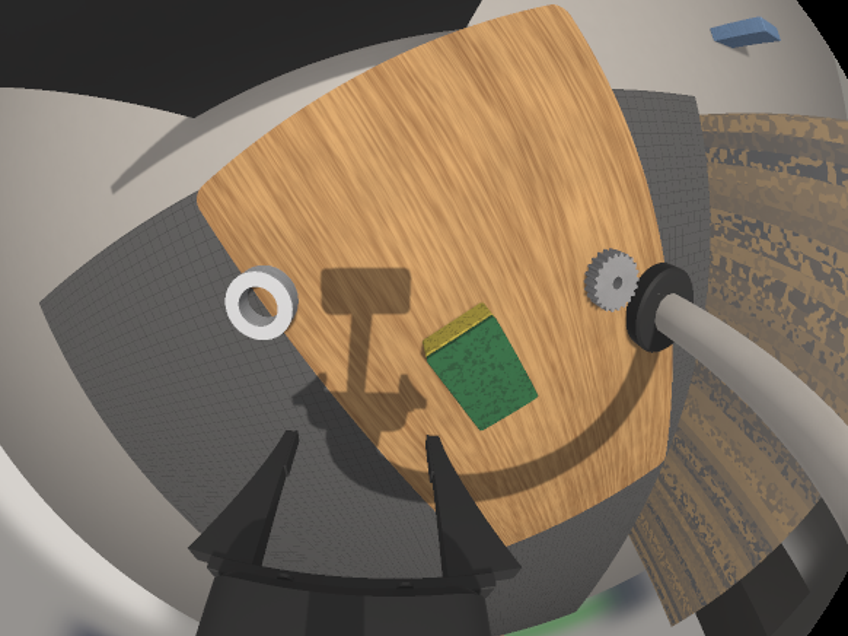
[request] vertical offset, wrist-cam image, gripper line to the gear
[reply] up: 2.1 inches
[request] Tell me how the hand must move, in its own frame, to be at the roll of tape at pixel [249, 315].
[reply] left: 3.8 inches, up: 0.5 inches and forward: 4.5 inches
[request] Does the gear lie on the left-hand or right-hand side of the gripper?
[reply] right
[request] Distance, please: fingertips to the sponge.
[reply] about 4.9 inches
[request] How far is the spot at pixel [596, 439] from the end effector fingertips?
[reply] about 13.1 inches
[request] how far in front of the tool tip is the gear, along the approach
[reply] about 4.4 inches
